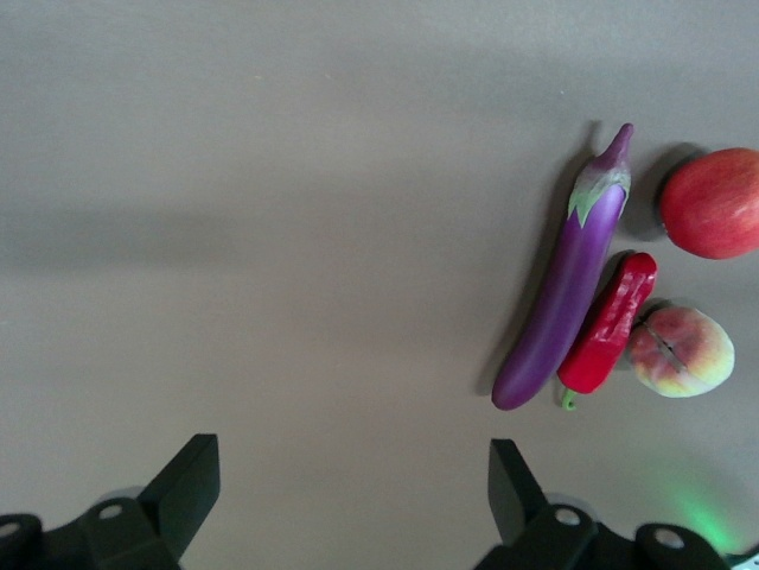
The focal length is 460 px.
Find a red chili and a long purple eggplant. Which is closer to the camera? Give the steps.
Red chili: pixel (599, 344), depth ≈ 38.9 cm
Long purple eggplant: pixel (601, 187), depth ≈ 31.3 cm
Compare the depths: 31.3 < 38.9
Answer: long purple eggplant
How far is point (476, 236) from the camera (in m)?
0.352
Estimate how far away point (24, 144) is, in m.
0.268
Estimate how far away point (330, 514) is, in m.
0.484
